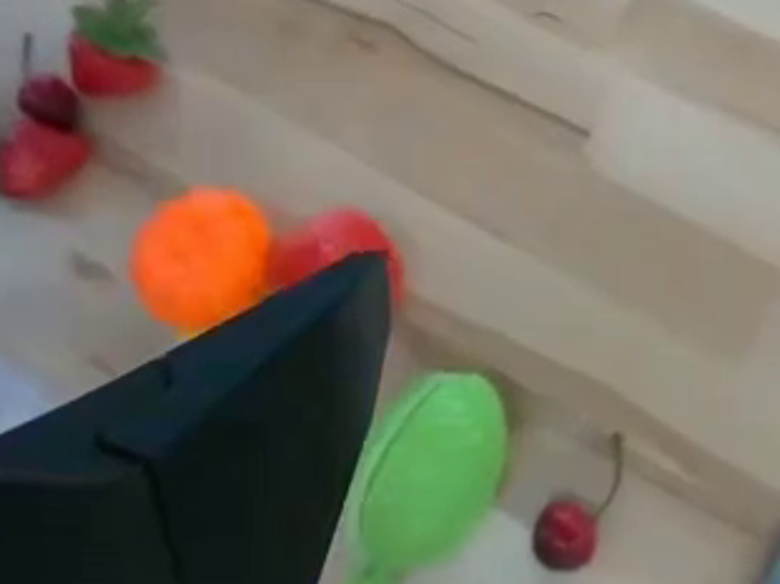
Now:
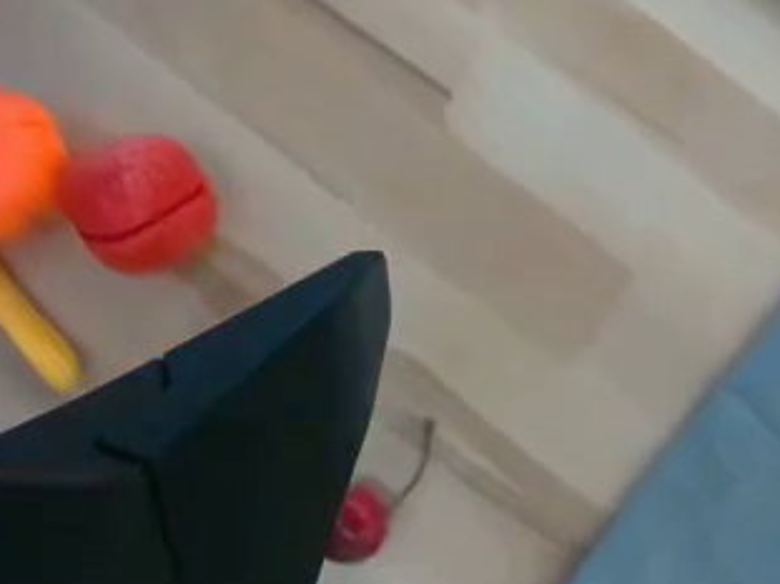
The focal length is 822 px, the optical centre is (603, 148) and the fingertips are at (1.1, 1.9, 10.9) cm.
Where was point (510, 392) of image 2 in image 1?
[687, 398]
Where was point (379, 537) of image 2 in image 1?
[590, 546]
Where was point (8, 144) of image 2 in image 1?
[225, 234]
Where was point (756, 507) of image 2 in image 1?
out of view
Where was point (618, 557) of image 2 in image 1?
out of view
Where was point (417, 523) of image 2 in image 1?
[624, 530]
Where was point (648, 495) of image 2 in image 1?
out of view
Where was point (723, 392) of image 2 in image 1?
out of view
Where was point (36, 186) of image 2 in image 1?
[252, 267]
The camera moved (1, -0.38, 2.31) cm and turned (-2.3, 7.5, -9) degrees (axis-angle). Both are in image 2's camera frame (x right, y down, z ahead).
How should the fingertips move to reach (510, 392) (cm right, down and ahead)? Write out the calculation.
Match in image 1: (687, 398)
Lens distortion: small
With the camera's turn undone = (687, 398) rotated by (2.3, -7.5, 9) degrees = (542, 364)
Disparity in x = 542 - 510 = 32 px
Pixels from centre = 542 - 603 = -61 px
Depth = (focal length * move right - pixels from centre * move ahead) / disparity = (822 * 1 - (-61) * 2.31) / 32 = (822 - (-140.91)) / 32 = 962.91 / 32 = 30.1 cm
Right of the camera = (x - centre x) * depth / focal length = (510 - 603) * 30.1 / 822 = -3.4 cm
Down from the camera = (y - centre y) * depth / focal length = (392 - 148) * 30.1 / 822 = 8.9 cm
From the fingertips = (right, down, depth) - fingertips = (-3.4, 8.9, 30.1) - (1.1, 1.9, 10.9) = (-4.5, 7.0, 19.2) cm
Would closing now pinch that exact spot? no
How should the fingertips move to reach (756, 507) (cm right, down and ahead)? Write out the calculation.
Match in image 1: out of view, so can't triangulate
Estimated depth: about 29.0 cm
Right of the camera = (x - centre x) * depth / focal length = (756 - 603) * 29.0 / 822 = 5.4 cm
Down from the camera = (y - centre y) * depth / focal length = (507 - 148) * 29.0 / 822 = 12.7 cm
From the fingertips = (right, down, depth) - fingertips = (5.4, 12.7, 29.0) - (1.1, 1.9, 10.9) = (4.3, 10.8, 18.1) cm
Would closing now pinch that exact spot? no
